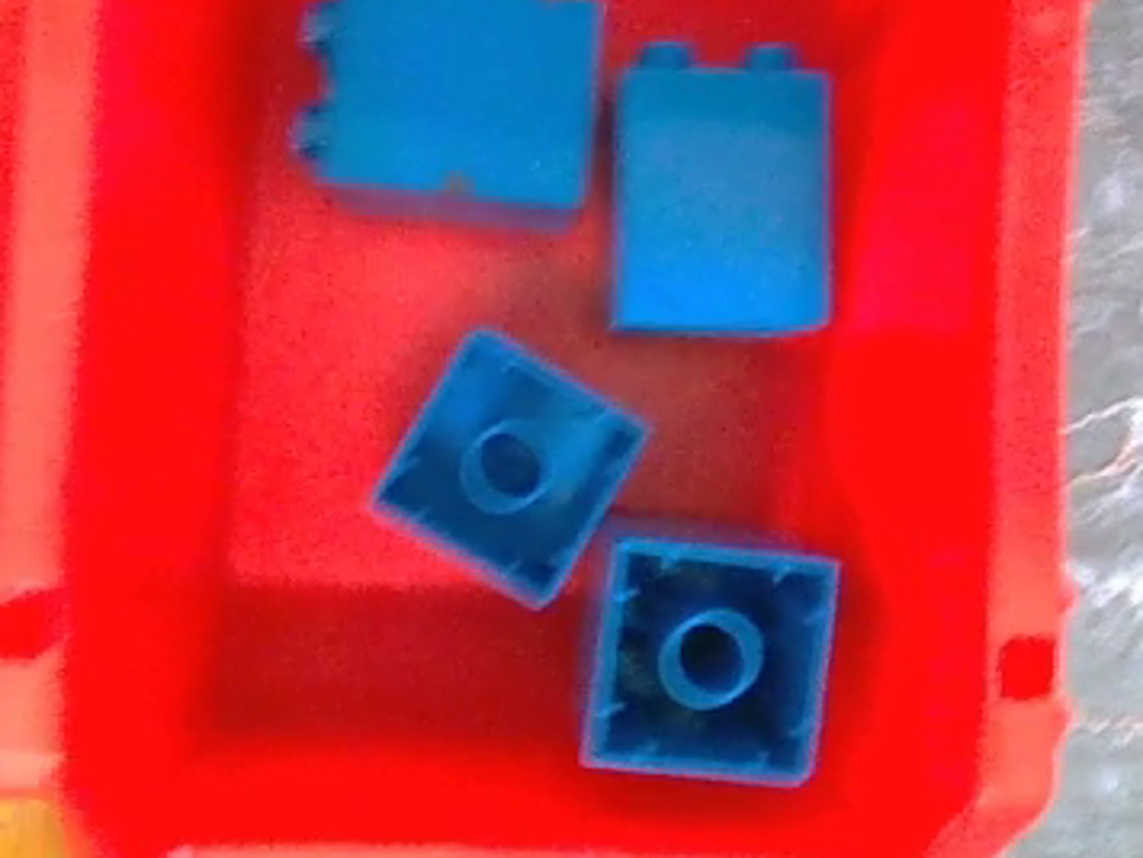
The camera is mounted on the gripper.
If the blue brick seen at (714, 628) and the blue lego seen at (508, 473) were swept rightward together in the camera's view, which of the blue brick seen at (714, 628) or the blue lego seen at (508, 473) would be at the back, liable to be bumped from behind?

The blue lego

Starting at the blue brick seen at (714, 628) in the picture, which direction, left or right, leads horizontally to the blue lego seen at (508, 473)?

Left

